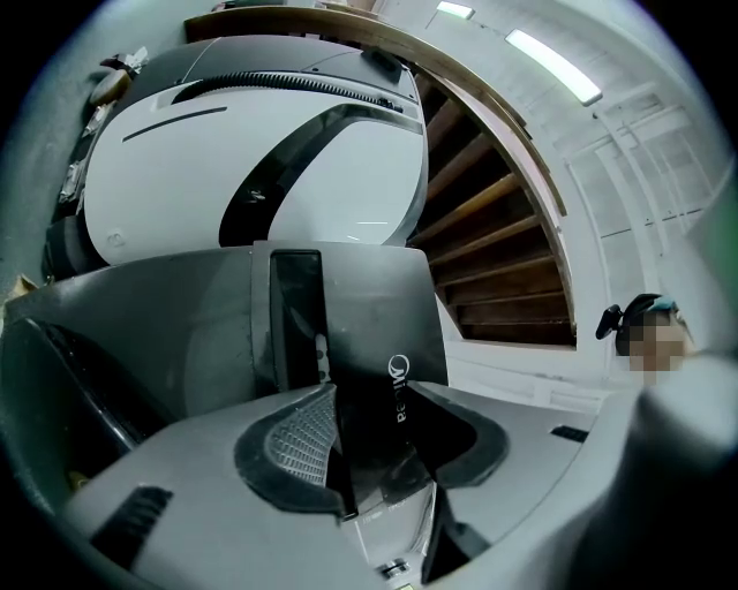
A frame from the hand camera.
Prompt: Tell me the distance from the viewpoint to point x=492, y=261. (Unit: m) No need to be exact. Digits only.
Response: 1.15

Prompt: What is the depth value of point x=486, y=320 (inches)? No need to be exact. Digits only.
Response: 60

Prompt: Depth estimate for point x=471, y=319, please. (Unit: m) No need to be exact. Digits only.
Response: 1.70

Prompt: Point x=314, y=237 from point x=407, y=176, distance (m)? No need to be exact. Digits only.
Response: 0.25

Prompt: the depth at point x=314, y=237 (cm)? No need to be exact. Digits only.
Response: 35

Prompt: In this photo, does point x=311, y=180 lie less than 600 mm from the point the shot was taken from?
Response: Yes

